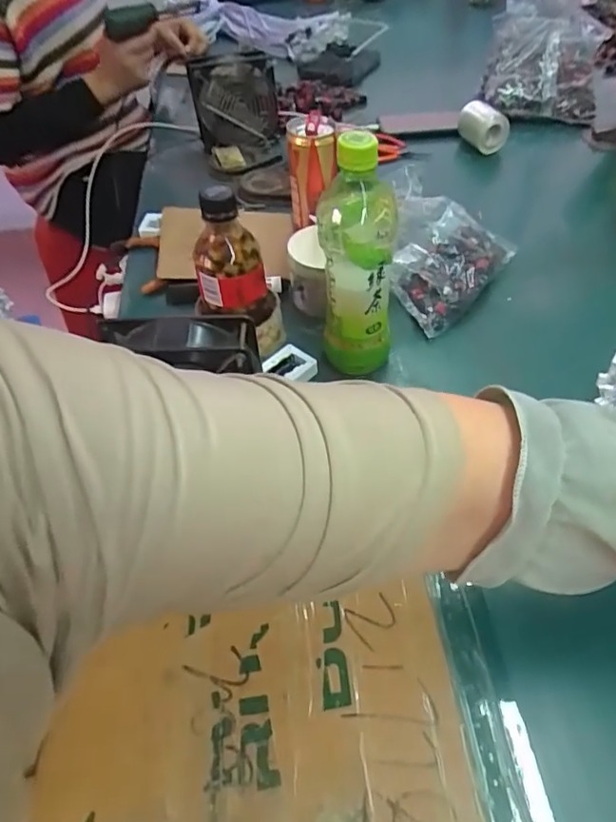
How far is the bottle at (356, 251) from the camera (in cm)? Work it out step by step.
Edges: (356, 128), (356, 376)
Actual size: about 22.0 cm
Apparent size = 376 - 128 = 248 px
Focal length: about 540 px
Distance = focal length * actual size / apparent size = 540 * 22.0 / 248 = 47.9 cm
